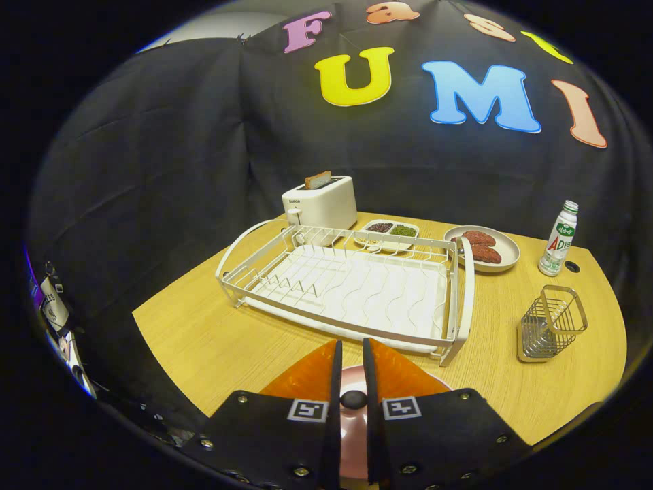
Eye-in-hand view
What's the distance between the surface at (437, 174) and the white toaster near (320, 202)? Answer in inches. Digits only.
15.4
By how much does the camera's distance to the surface at (379, 101) exceed its distance to the white dish rack near (347, 285)? Answer in inches. Digits only.
5.9
Need depth of the surface at (273, 250) from the camera. Answer in inches. Digits only.
23.3
Estimate the distance from the camera to the white toaster near (320, 202). Answer in inches. Digits only.
20.4
the surface at (270, 198) vs the surface at (467, 246), which is further away
surface at (270, 198)
What is the direct line distance between the white dish rack near (347, 285) and the surface at (383, 292)? Answer in inches. Digits only.
2.9
What's farther from the viewpoint: the surface at (437, 174) or the surface at (383, 292)?
surface at (437, 174)
How far from the surface at (273, 250) is the surface at (379, 101)? Answer in inches. Digits only.
24.8
